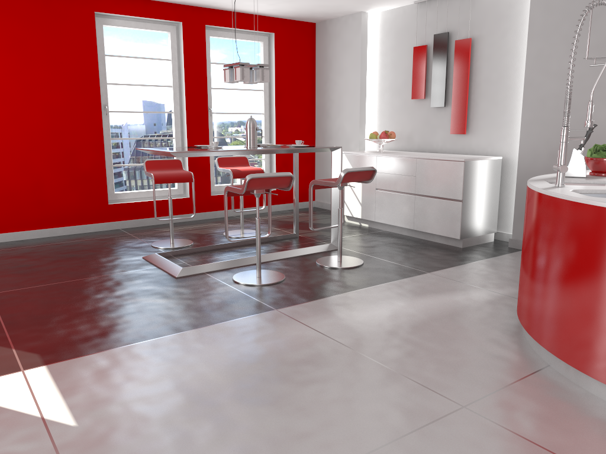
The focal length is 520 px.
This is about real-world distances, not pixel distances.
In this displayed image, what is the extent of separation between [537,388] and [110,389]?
1.98 m

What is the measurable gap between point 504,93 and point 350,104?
7.10ft

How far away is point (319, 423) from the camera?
2152mm

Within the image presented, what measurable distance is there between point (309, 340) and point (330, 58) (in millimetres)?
5133

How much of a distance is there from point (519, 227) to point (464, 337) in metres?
2.52

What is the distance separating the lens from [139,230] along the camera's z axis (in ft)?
20.0

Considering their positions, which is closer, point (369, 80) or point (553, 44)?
point (553, 44)

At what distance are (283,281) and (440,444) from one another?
7.37 feet

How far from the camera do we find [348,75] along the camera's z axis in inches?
272

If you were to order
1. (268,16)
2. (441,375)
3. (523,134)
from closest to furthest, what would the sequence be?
(441,375) < (523,134) < (268,16)

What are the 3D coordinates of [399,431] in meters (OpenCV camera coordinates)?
(0.39, 0.82, 2.09)

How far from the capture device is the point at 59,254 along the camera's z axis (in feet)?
16.3

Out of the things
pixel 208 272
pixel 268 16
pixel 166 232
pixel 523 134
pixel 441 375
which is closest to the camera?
pixel 441 375

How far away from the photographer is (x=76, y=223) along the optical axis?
5.89 meters

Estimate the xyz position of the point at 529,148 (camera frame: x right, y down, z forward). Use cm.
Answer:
(214, -74, 497)

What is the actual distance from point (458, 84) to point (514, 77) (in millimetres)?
630

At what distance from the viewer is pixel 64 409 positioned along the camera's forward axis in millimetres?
2255

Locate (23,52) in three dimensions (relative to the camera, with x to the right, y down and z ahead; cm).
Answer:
(-283, -177, 533)

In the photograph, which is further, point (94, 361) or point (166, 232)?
point (166, 232)

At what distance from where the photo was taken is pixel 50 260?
4738 mm

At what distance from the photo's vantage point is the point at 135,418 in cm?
219

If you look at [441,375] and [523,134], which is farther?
[523,134]

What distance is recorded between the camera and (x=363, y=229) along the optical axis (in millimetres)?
6123
